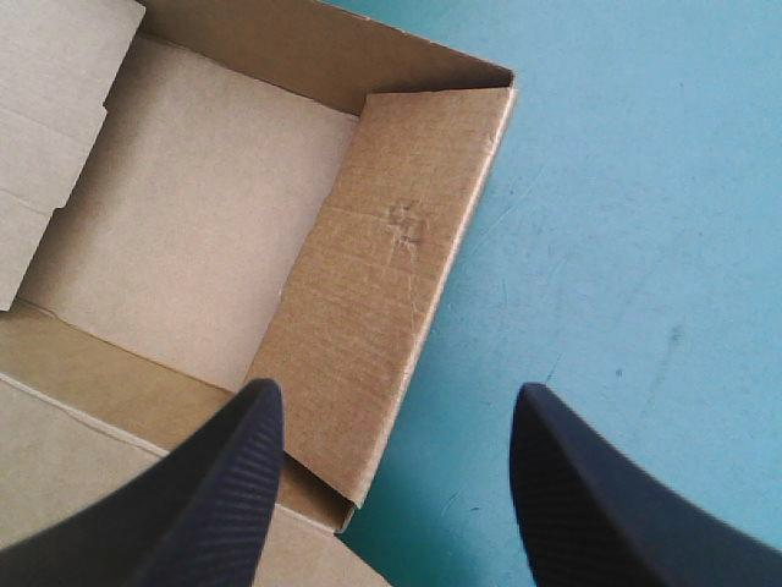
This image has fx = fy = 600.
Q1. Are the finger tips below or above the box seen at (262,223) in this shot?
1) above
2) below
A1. 2) below

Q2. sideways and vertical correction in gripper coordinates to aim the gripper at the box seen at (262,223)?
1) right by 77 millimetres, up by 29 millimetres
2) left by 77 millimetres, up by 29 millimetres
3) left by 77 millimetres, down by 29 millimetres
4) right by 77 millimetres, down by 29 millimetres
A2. 3) left by 77 millimetres, down by 29 millimetres

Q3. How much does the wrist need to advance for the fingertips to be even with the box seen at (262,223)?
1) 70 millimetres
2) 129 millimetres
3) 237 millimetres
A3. 3) 237 millimetres

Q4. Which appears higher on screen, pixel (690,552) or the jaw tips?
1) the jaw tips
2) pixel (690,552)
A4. 1) the jaw tips

